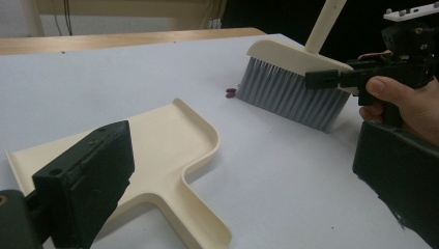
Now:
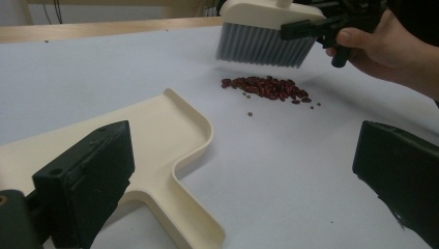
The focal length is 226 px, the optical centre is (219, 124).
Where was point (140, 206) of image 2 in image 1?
[151, 208]
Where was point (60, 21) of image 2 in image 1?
[70, 32]
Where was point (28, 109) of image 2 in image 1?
[47, 115]
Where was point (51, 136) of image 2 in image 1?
[69, 141]
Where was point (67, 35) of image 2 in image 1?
[81, 46]
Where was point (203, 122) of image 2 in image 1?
[210, 130]
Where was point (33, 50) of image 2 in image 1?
[51, 60]
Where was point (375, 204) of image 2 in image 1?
[375, 212]
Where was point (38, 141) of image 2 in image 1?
[57, 145]
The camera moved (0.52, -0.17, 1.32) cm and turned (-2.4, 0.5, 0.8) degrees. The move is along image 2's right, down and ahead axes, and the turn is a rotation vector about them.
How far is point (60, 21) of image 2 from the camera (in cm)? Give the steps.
Same point in image 1: (70, 32)
Lens distortion: small
With the camera's turn undone = (70, 32) rotated by (2.4, -0.5, -0.8) degrees = (63, 22)
Parallax in x = 63 - 60 = 3 px, too small to triangulate
Depth by eye ≈ 124.3 cm
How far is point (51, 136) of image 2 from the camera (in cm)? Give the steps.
Same point in image 1: (69, 141)
Lens distortion: small
With the camera's turn undone = (69, 141) rotated by (2.4, -0.5, -0.8) degrees = (67, 134)
Parallax in x = 67 - 51 = 16 px
Pixels from centre = 67 - 219 = -152 px
Depth = (focal length · move right - pixels from centre · move ahead) / parallax = (226 · 0.52 - (-152) · 1.32) / 16 = (117.52 - (-200.64)) / 16 = 318.16 / 16 = 19.9 cm
